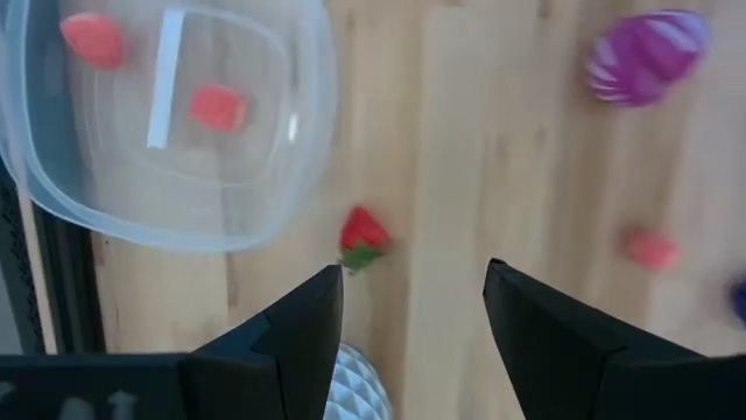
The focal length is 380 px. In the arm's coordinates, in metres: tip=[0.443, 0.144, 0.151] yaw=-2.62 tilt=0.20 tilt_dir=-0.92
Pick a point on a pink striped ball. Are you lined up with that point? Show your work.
Pink striped ball: at (648, 51)
Going straight down, the gripper lands at: (398, 209)
Offset right in the image ≈ 0.128 m
Offset up in the image ≈ 0.088 m
Image right, in the arm's axes = (cos(yaw), sin(yaw)) = (cos(-2.62), sin(-2.62)) = (-0.867, -0.498)
Image up, in the arm's axes = (-sin(yaw), cos(yaw)) = (0.498, -0.867)
Move = offset right × image right + offset up × image up = 0.128 × (-0.867, -0.498) + 0.088 × (0.498, -0.867) = (-0.067, -0.140) m
Goal = tip + move = (0.443, 0.144) + (-0.067, -0.140) = (0.376, 0.004) m
Length of the move = √((-0.067)² + (-0.140)²) = 0.155 m
Lined up (within 0.02 m)? 0.155 ≥ 0.02, so no
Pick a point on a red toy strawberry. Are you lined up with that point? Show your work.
Red toy strawberry: at (364, 238)
Going straight down, the gripper lands at: (398, 209)
Offset right in the image ≈ -0.022 m
Offset up in the image ≈ -0.014 m
Image right, in the arm's axes = (cos(yaw), sin(yaw)) = (cos(-2.62), sin(-2.62)) = (-0.867, -0.498)
Image up, in the arm's axes = (-sin(yaw), cos(yaw)) = (0.498, -0.867)
Move = offset right × image right + offset up × image up = -0.022 × (-0.867, -0.498) + (-0.014) × (0.498, -0.867) = (0.012, 0.023) m
Goal = tip + move = (0.443, 0.144) + (0.012, 0.023) = (0.455, 0.167) m
Length of the move = √(0.012² + 0.023²) = 0.026 m
Lined up (within 0.02 m)? 0.026 ≥ 0.02, so no
